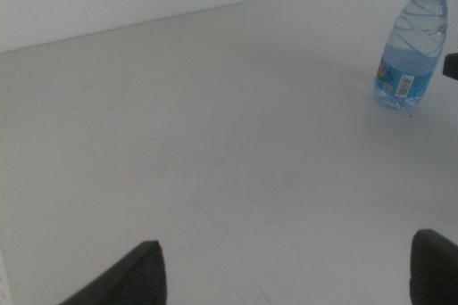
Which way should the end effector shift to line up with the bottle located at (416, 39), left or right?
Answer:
right
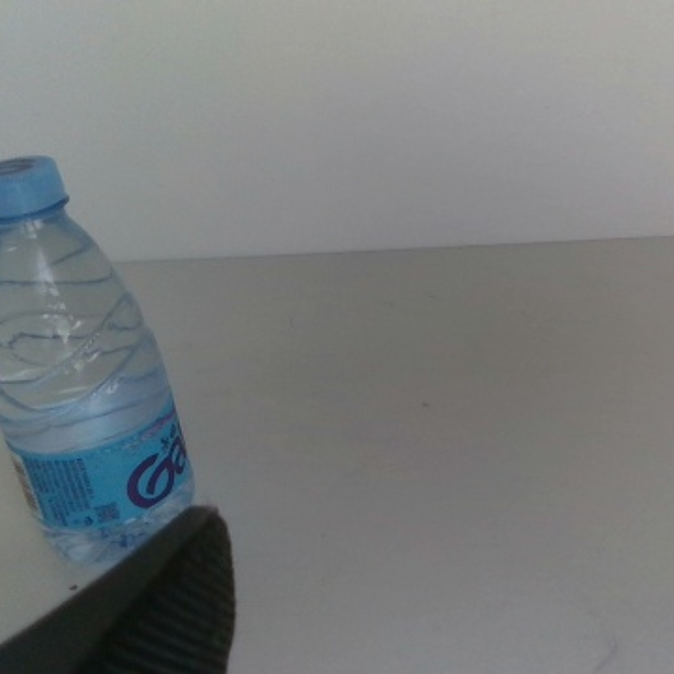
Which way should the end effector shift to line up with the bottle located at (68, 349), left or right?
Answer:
left
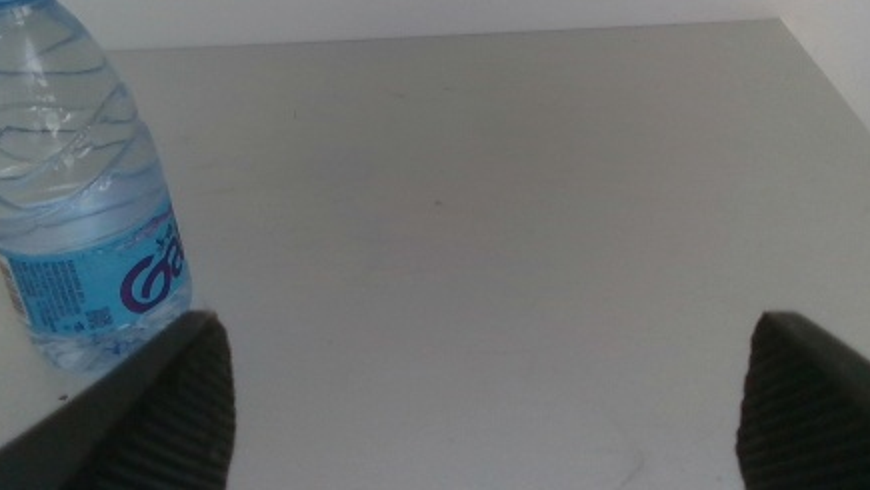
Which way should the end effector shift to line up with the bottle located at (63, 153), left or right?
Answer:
left
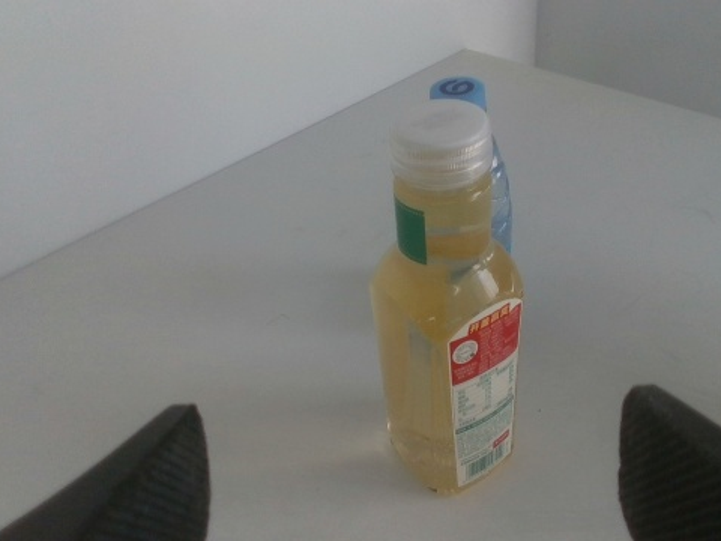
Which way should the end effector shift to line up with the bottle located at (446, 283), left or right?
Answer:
right
